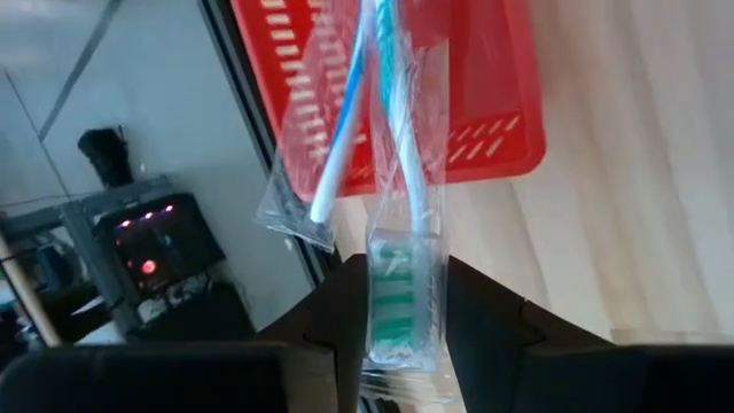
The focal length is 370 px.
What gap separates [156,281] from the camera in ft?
6.557

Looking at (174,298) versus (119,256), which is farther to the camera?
(174,298)

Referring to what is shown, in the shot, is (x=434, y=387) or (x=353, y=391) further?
(x=434, y=387)

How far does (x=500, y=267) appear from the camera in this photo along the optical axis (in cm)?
18.8

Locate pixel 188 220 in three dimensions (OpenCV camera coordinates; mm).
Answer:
(-1044, 62, 2130)

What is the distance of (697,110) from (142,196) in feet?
8.073

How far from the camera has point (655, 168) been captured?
136 mm

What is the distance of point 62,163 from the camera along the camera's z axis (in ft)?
11.052

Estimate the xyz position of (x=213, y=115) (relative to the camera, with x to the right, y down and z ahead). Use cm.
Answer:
(-74.6, -45.3, 176.8)

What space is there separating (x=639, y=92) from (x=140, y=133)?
268.7 centimetres

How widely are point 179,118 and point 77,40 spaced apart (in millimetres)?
1145

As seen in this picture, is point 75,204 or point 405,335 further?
point 75,204

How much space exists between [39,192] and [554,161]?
4.911 m

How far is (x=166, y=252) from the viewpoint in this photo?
204.6 cm

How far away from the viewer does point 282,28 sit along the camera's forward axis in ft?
0.548

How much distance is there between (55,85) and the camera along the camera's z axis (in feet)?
9.370

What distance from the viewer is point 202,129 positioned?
73.71 inches

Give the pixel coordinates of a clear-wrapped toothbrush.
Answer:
(396, 171)
